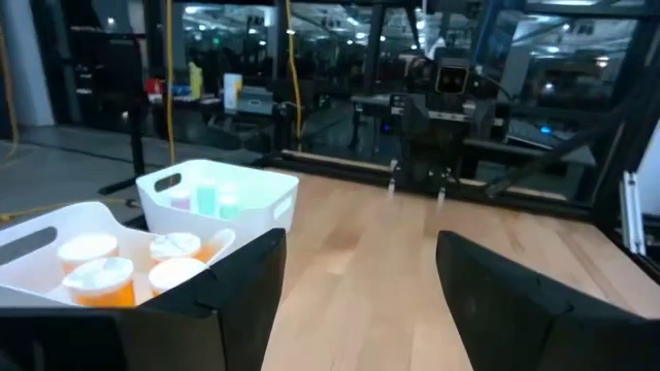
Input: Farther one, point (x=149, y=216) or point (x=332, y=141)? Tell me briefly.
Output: Farther: point (x=332, y=141)
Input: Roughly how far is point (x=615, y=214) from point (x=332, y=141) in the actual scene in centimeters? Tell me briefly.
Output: Just about 237.7 centimetres.
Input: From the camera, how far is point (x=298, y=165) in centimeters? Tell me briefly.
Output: 82.4 centimetres.
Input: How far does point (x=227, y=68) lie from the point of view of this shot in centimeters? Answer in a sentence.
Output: It's roughly 291.5 centimetres from the lens.
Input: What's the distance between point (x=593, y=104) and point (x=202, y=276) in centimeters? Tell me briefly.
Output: Around 301.6 centimetres, point to point.
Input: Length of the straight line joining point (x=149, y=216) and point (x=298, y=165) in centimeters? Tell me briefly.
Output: Around 42.0 centimetres.
